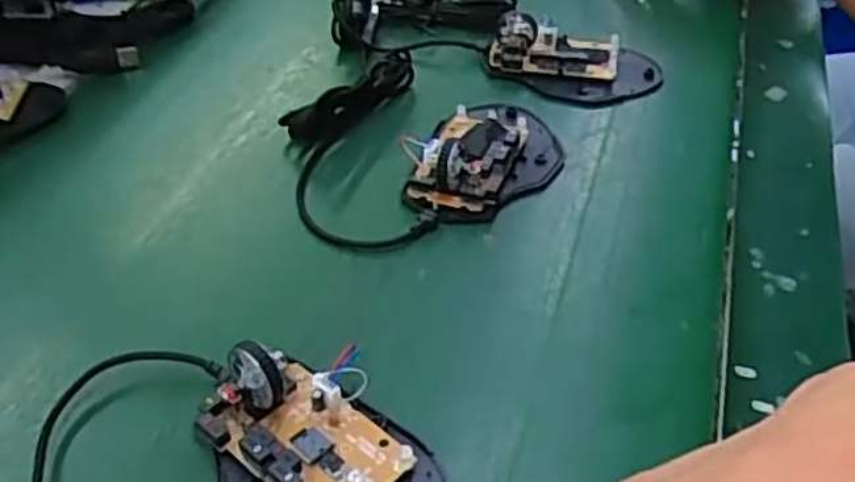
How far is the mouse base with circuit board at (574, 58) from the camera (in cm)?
52.4
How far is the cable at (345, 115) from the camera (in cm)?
45.9
